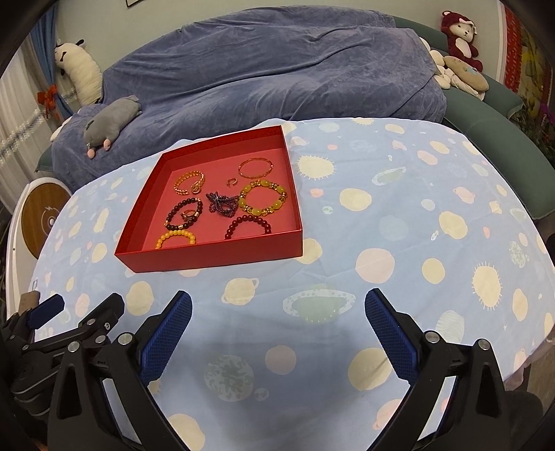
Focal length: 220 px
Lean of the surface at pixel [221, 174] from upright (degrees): 89°
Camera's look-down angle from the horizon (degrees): 51°
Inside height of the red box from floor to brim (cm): 4.7 centimeters
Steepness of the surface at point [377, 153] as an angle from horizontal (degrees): 0°
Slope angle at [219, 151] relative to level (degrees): 85°
